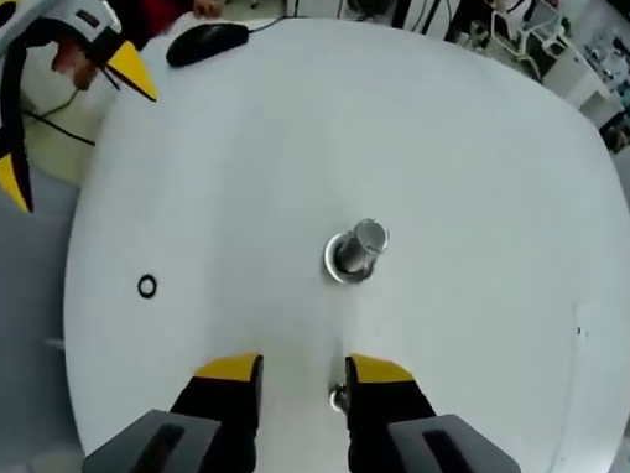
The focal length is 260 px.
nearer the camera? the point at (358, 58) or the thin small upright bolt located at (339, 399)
The thin small upright bolt located at (339, 399).

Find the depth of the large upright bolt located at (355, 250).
5.5in.

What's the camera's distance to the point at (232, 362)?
3.6in.

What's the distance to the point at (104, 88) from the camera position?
9.4in.

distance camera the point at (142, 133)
8.5in.

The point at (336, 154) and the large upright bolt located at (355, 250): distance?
4.5in.

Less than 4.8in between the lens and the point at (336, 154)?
No.

